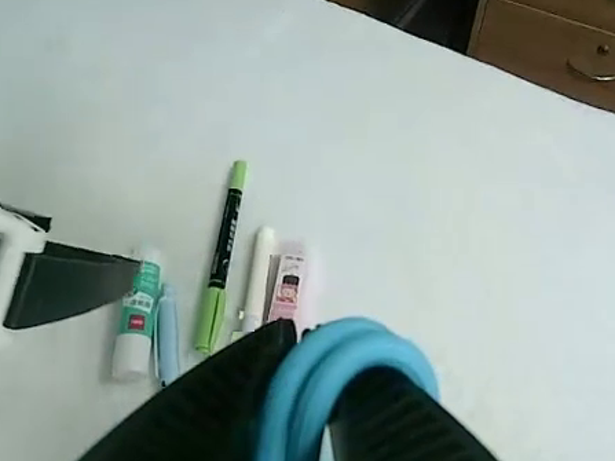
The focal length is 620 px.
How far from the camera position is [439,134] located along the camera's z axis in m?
0.485

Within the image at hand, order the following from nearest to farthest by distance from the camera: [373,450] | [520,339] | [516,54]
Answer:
[373,450] < [520,339] < [516,54]

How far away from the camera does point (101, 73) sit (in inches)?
21.63

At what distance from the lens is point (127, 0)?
1.967 ft

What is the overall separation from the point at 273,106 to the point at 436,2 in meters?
1.218

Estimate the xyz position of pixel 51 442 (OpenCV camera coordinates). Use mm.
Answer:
(-153, 127, 372)

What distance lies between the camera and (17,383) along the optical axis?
395 millimetres

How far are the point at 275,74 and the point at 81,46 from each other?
0.604ft

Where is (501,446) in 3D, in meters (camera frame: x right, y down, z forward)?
(0.111, 0.124, 0.352)

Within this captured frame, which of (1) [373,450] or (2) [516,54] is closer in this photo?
(1) [373,450]

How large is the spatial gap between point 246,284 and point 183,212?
80 mm

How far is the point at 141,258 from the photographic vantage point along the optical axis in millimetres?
440

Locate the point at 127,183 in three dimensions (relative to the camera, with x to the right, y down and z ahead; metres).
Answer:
(-0.138, -0.036, 0.480)

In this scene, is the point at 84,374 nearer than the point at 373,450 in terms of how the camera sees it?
No

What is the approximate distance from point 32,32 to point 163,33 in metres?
0.124

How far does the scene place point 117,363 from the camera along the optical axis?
378mm

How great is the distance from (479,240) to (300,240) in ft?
0.409

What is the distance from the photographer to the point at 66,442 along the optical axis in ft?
1.218

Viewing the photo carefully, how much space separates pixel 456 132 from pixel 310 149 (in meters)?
0.114

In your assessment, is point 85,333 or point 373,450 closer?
point 373,450

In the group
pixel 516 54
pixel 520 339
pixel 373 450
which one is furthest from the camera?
pixel 516 54

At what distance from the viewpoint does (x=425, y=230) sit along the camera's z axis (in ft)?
1.435

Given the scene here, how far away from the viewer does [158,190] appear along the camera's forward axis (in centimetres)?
47.4
